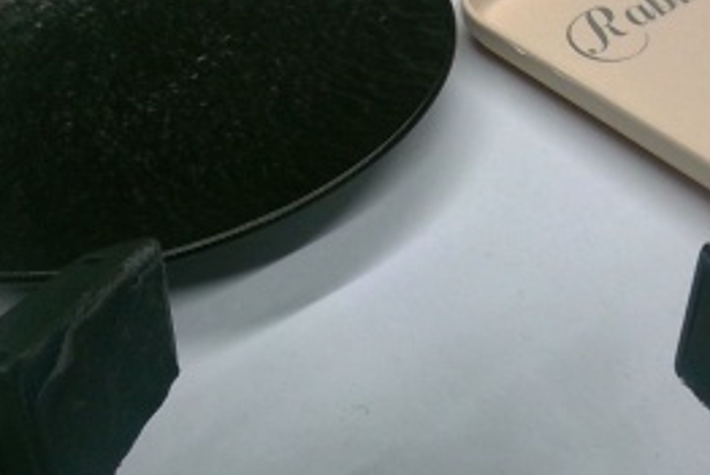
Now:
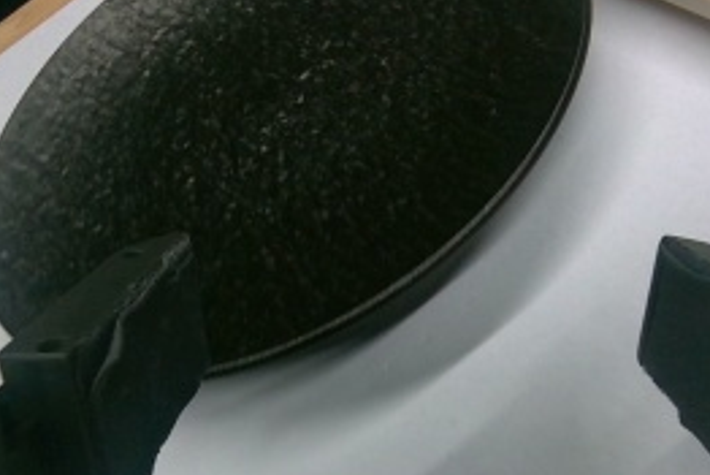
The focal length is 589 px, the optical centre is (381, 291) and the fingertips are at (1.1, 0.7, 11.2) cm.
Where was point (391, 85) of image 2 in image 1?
[281, 79]
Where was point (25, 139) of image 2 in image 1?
out of view
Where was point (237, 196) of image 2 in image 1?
[115, 144]
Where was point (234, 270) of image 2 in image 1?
[102, 202]
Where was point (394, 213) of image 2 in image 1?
[267, 172]
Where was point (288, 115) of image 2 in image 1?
[180, 86]
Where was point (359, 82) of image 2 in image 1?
[252, 72]
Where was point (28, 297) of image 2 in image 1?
out of view
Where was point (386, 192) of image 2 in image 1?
[262, 157]
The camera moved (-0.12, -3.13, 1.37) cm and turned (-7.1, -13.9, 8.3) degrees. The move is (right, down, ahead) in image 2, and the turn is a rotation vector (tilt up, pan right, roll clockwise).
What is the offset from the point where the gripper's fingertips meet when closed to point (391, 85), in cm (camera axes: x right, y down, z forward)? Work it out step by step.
Same point in image 1: (281, 79)
Lens distortion: small
Corrected for the turn = (281, 79) rotated by (7.1, 13.9, -8.3) degrees = (387, 4)
Disparity in y = 4 − 85 = -81 px
Pixels from centre = 4 − 291 = -287 px
Depth = (focal length × move down − pixels from centre × move ahead) ÷ disparity = (589 × (-3.13) − (-287) × 1.37) ÷ (-81) = (-1843.57 − (-393.19)) ÷ (-81) = -1450.38 ÷ (-81) = 17.9 cm
Right of the camera = (x − centre x) × depth ÷ focal length = (391 − 381) × 17.9 ÷ 589 = 0.3 cm
Down from the camera = (y − centre y) × depth ÷ focal length = (85 − 291) × 17.9 ÷ 589 = -6.3 cm
Offset = (right, down, depth) − fingertips = (0.3, -6.3, 17.9) − (1.1, 0.7, 11.2) = (-0.8, -7.0, 6.7) cm
Would the fingertips close on that exact spot? no
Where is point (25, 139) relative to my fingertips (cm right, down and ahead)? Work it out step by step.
Same point in image 1: out of view, so can't triangulate
Depth by eye ≈ 21.2 cm
Right of the camera ≈ -13.0 cm
Down from the camera ≈ -5.5 cm
Offset = (right, down, depth) − fingertips = (-13.0, -5.5, 21.2) − (1.1, 0.7, 11.2) = (-14.1, -6.2, 10.0) cm
Would the fingertips close on that exact spot? no
